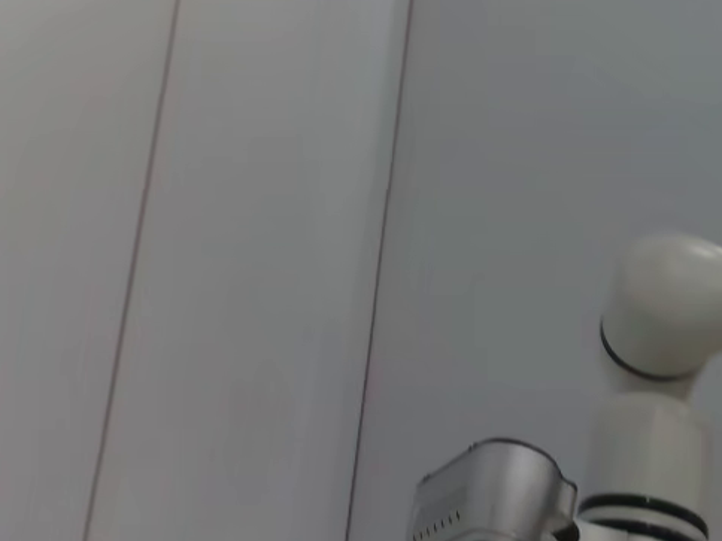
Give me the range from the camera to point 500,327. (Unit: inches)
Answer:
36.5 in.
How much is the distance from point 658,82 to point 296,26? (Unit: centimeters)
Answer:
36.0 cm.
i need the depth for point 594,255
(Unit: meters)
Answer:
0.897 m.
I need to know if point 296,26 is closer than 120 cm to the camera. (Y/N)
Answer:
Y.
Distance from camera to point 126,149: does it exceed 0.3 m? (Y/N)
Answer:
Y.
